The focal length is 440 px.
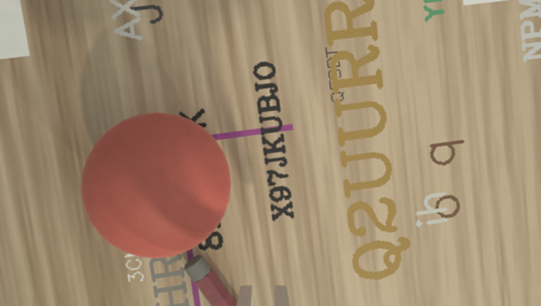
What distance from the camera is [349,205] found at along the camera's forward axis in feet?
0.69

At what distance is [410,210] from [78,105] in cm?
16.2

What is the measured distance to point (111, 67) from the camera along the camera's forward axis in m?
0.20

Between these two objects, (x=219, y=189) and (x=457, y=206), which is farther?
(x=457, y=206)

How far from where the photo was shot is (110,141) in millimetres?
155

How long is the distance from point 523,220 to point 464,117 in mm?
60

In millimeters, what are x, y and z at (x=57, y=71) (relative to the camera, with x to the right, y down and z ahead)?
(-94, -36, 195)

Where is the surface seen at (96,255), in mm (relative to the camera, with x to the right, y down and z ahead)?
(-80, 47, 203)

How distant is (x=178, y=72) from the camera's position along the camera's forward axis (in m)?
0.20

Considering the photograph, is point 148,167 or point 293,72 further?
point 293,72

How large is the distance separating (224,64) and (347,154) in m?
0.07

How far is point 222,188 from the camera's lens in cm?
16.4

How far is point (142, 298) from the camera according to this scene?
0.677ft

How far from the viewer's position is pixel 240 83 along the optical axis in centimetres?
20.2

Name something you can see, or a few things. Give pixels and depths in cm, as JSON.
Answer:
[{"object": "ball", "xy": [155, 185], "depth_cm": 14.7}]

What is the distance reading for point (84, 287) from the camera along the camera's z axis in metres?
0.20

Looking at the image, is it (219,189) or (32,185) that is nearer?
(219,189)

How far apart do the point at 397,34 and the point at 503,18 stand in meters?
0.05
